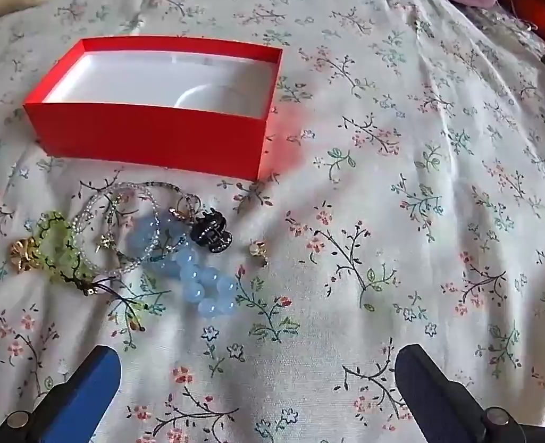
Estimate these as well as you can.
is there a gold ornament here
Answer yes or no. Yes
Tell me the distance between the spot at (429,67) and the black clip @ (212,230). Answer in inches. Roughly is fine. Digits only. 13
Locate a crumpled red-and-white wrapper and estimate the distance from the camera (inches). No crumpled red-and-white wrapper in this image
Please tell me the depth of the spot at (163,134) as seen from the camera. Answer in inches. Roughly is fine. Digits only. 8
